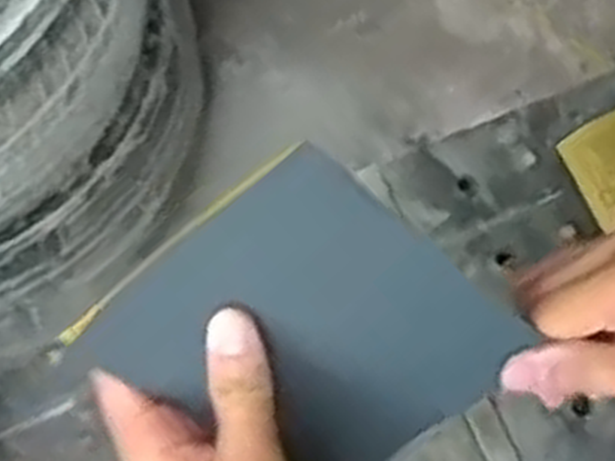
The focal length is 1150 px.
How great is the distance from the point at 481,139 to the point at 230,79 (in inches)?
31.30

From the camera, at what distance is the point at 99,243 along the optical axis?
4.413 ft

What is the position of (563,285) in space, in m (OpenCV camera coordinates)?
(0.093, 0.020, 0.413)

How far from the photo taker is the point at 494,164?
30.77 inches

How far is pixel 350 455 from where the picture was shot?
453 mm

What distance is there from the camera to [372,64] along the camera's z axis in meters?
1.563

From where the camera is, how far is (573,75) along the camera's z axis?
1504 mm

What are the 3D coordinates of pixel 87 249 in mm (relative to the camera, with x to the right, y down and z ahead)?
(-242, 19, 1338)

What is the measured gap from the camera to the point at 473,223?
770 mm

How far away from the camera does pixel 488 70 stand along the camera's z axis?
159.7cm

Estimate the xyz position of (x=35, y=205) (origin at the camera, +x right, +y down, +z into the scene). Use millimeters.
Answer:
(-273, -29, 1218)

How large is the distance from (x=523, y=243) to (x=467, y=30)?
90.6 centimetres

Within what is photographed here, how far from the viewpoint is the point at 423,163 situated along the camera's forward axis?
788mm

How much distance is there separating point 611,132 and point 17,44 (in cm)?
50.0

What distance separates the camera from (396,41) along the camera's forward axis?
1.629m
